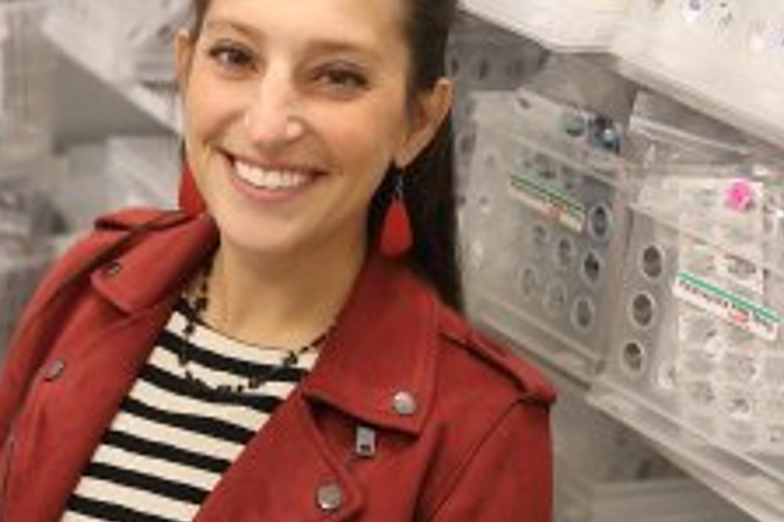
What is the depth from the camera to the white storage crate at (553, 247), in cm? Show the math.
Edges: (557, 98), (528, 344)
Actual size across the line of sight ≈ 23.9 cm
Apparent size = √((557 - 528)² + (344 - 98)²) = 248 px
Focal length ≈ 1980 px
Depth = focal length · actual size / apparent size = 1980 · 23.9 / 248 = 190.8 cm
